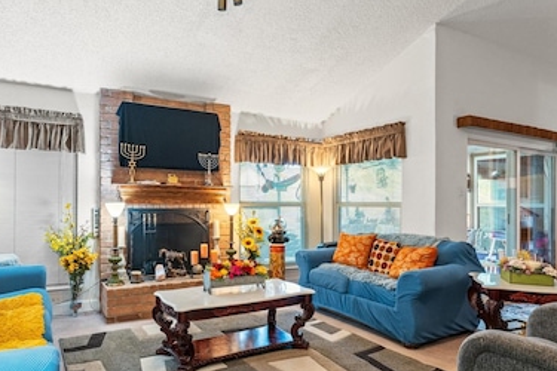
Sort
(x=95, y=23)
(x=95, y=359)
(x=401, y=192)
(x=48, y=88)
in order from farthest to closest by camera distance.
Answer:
(x=401, y=192) → (x=48, y=88) → (x=95, y=23) → (x=95, y=359)

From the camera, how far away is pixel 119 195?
4277 mm

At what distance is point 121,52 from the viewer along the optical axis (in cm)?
382

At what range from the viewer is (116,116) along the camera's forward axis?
4.34 m

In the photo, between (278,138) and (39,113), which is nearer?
(39,113)

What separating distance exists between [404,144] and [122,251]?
3.47m

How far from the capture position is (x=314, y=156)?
19.4ft

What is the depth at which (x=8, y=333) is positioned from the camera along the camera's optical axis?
204cm

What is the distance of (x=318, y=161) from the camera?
5956mm

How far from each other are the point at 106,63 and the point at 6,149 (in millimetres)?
1371

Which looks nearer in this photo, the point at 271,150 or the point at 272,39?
the point at 272,39

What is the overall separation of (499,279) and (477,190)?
7.71 feet

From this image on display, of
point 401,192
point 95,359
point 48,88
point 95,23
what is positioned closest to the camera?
point 95,359

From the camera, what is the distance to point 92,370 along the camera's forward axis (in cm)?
261

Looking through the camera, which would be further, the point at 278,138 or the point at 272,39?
the point at 278,138

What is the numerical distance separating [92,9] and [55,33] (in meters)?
0.46

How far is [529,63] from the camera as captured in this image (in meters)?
5.48

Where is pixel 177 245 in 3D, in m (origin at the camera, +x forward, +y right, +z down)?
(4.68, -1.25, 0.74)

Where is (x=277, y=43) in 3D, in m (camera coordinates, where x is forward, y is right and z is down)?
(4.24, -0.04, -1.50)

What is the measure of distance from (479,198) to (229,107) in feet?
11.6

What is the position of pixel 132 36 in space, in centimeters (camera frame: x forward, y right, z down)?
(366, -140, -142)

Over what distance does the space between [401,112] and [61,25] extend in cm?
375

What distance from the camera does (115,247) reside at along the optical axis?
416cm
